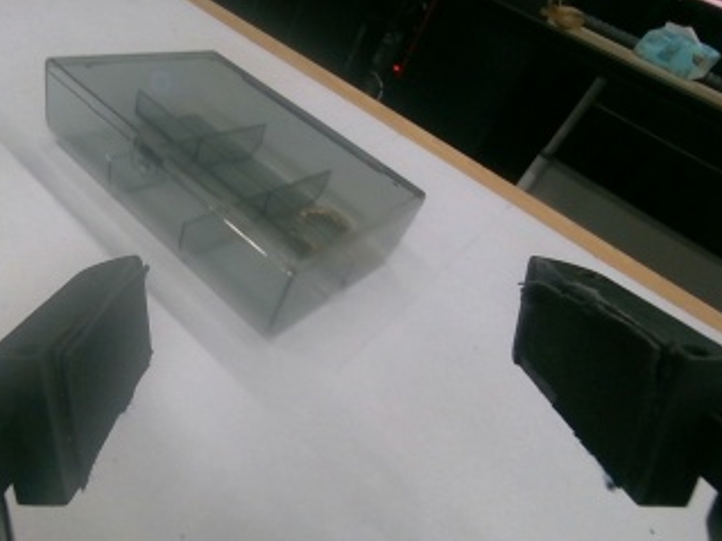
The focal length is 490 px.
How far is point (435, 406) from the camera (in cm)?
22.8
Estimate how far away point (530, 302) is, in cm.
9.3
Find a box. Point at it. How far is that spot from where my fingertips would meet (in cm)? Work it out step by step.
Where the fingertips would meet: at (332, 298), depth ≈ 11.2 cm
Box: at (274, 207), depth ≈ 28.4 cm
Forward = object depth − fingertip depth = 28.4 − 11.2 = 17.2 cm
Right of the fingertips ≈ -1.9 cm
Down from the fingertips ≈ -4.2 cm
Total distance = √(forward² + right² + down²) = √(17.2² + (-1.9)² + (-4.2)²) = 17.8 cm
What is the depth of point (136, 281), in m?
0.091
